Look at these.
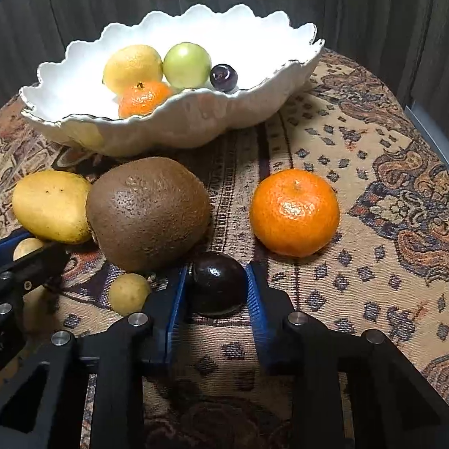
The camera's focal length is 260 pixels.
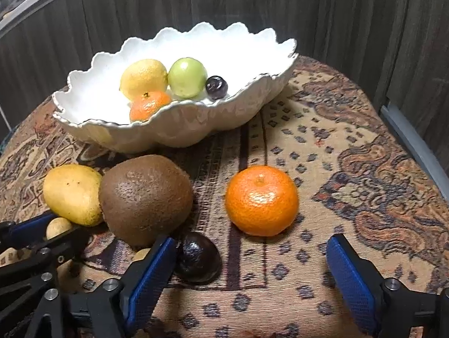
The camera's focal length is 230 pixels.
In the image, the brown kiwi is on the left.
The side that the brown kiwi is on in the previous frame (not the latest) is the left.
